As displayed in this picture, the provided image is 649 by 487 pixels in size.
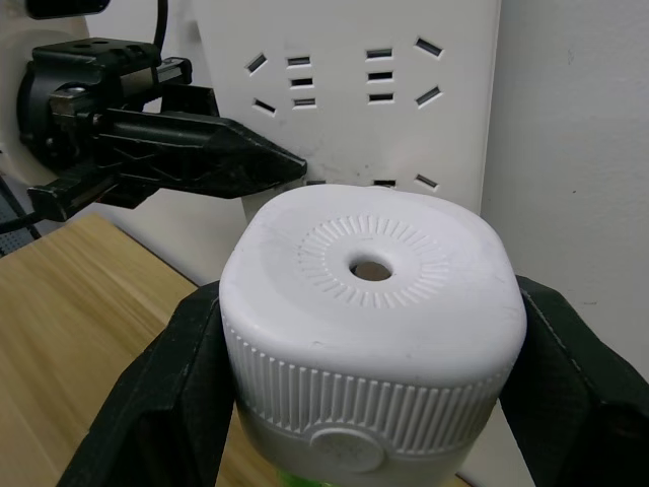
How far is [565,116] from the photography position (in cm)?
12.9

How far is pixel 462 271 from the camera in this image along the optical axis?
0.260 ft

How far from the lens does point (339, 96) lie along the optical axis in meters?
0.13

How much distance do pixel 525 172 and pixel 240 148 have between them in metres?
0.10

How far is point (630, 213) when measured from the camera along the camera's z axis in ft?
0.44

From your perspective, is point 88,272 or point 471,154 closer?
point 471,154

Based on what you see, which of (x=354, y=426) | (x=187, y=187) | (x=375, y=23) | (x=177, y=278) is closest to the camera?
(x=354, y=426)

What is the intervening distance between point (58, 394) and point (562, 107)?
414 millimetres

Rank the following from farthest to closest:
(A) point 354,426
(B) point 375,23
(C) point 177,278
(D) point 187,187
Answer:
(C) point 177,278 → (D) point 187,187 → (B) point 375,23 → (A) point 354,426

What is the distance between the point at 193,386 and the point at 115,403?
0.01m

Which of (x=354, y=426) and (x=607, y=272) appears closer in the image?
(x=354, y=426)

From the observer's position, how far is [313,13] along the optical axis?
118mm

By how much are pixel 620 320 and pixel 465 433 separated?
12.8cm

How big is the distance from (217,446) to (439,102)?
0.11 m

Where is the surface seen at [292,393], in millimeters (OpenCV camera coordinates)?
(-5, 24, 66)

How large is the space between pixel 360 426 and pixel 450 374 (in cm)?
1.7

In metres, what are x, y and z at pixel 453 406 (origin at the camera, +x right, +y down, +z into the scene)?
(0.021, 0.026, 0.063)

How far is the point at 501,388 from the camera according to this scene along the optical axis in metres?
0.07

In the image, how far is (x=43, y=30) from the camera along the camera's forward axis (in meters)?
0.14

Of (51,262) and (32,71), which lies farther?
(51,262)

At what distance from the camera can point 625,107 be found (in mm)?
118

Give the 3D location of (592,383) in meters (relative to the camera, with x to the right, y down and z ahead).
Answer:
(0.041, 0.021, 0.060)

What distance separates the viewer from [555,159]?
0.455ft
